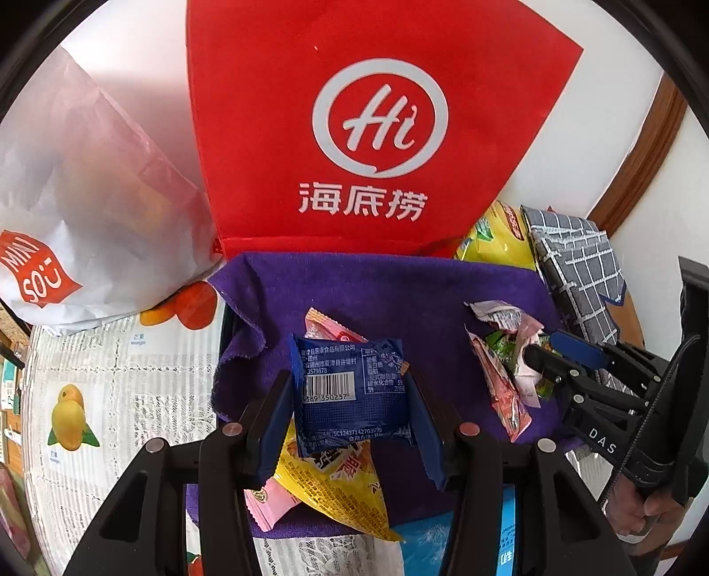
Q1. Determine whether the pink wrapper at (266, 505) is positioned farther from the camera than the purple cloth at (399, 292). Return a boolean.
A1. false

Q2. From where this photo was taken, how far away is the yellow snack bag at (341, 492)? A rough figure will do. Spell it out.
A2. eleven centimetres

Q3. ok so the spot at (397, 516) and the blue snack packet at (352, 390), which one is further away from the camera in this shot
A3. the spot at (397, 516)

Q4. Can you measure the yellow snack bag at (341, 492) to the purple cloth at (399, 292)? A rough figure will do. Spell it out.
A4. eighteen centimetres

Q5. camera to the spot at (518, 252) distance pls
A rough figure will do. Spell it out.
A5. twenty-nine centimetres

